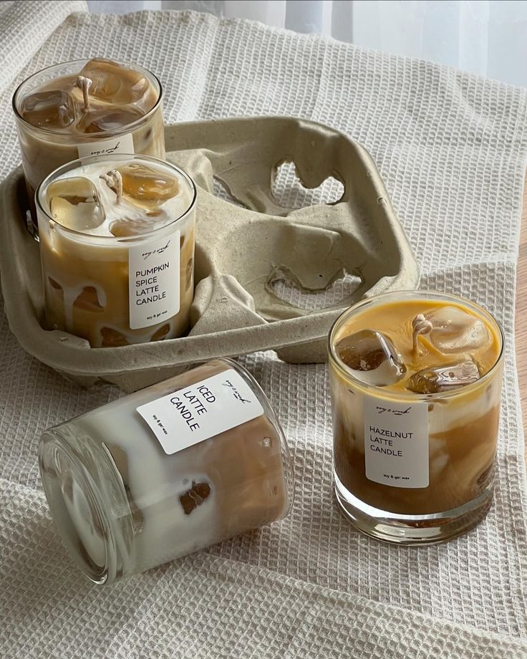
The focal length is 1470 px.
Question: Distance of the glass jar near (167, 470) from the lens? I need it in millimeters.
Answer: ~584 mm

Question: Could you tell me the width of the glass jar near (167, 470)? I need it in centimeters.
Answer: ~6.7 cm

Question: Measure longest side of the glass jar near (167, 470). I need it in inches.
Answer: ~3.9 in

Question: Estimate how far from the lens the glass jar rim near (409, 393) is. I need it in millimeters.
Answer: ~570 mm

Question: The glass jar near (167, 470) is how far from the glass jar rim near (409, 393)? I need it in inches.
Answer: ~4.0 in

